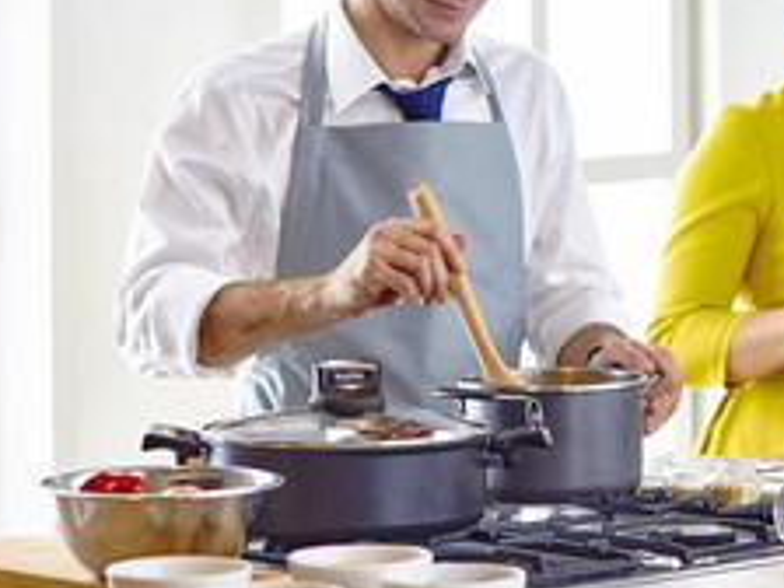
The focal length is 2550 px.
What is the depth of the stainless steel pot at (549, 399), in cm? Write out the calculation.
Endpoints: (442, 391), (645, 391)
Real size ≈ 22.6 cm
Size in pixels = 645 - 442 = 203 px
Distance = focal length * real size / size in pixels = 2550 * 22.6 / 203 = 283.9 cm
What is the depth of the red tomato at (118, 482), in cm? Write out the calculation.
Endpoints: (77, 487), (151, 488)
Real size ≈ 7.3 cm
Size in pixels = sqrt((151 - 77)^2 + (488 - 487)^2) = 74 px
Distance = focal length * real size / size in pixels = 2550 * 7.3 / 74 = 251.6 cm
